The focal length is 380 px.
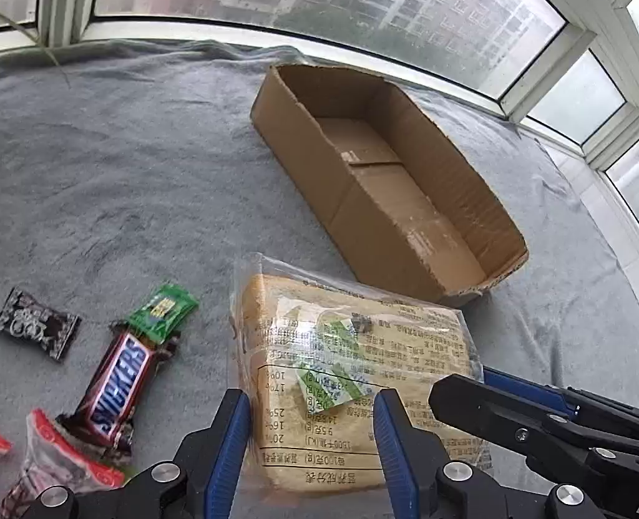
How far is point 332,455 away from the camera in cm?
11.0

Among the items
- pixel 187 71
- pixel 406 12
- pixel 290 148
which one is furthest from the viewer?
pixel 406 12

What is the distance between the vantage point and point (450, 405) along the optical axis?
0.13 meters

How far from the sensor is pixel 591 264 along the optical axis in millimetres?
591

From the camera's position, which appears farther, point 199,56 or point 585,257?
point 585,257

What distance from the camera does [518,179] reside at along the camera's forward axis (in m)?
0.61

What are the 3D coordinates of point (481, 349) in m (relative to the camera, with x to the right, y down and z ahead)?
(0.146, 0.078, 0.317)

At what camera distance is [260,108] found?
13.27 inches

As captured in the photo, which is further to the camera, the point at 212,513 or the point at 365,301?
the point at 365,301

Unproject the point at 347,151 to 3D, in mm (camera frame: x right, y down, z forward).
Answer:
(29, -113, 390)

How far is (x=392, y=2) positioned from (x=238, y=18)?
24.1 centimetres

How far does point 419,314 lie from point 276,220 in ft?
0.54

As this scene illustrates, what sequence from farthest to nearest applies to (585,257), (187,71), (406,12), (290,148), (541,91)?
(541,91), (585,257), (406,12), (187,71), (290,148)

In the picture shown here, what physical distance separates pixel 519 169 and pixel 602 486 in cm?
70.0

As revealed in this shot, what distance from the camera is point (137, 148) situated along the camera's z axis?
28.1cm

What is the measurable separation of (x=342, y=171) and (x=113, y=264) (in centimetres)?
16.8

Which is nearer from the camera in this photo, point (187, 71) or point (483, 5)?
point (187, 71)

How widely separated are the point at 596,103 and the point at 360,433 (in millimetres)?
1373

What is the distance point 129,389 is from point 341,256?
0.19 m

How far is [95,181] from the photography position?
245 millimetres

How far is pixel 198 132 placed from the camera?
0.32 meters

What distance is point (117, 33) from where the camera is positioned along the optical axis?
34.8cm

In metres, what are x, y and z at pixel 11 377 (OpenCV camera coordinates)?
(-0.168, 0.059, 0.151)
